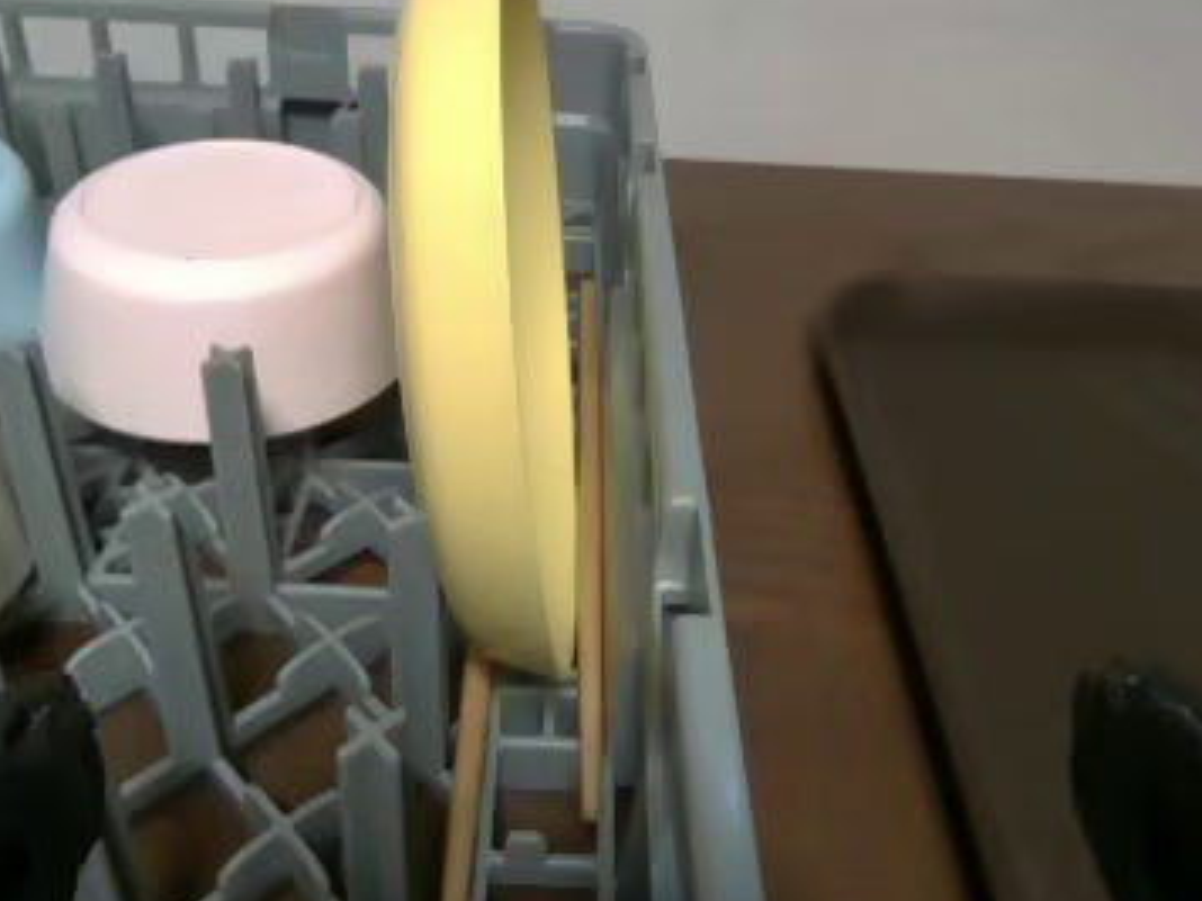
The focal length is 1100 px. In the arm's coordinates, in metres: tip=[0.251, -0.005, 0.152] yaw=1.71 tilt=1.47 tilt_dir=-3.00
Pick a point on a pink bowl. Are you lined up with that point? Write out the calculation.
Pink bowl: at (214, 251)
Where the gripper would land if it went straight down: below the image
Error right in the image ≈ -0.096 m
Error up in the image ≈ 0.210 m
Image right, in the arm's axes = (cos(yaw), sin(yaw)) = (cos(1.71), sin(1.71)) = (-0.139, 0.990)
Image up, in the arm's axes = (-sin(yaw), cos(yaw)) = (-0.990, -0.139)
Move = error right · image right + error up · image up = -0.096 · (-0.139, 0.990) + 0.210 · (-0.990, -0.139) = (-0.195, -0.124) m
Goal = tip + move = (0.251, -0.005) + (-0.195, -0.124) = (0.056, -0.129) m
Distance to move = √((-0.195)² + (-0.124)²) = 0.231 m
Lined up (within 0.02 m)? 0.231 ≥ 0.02, so no
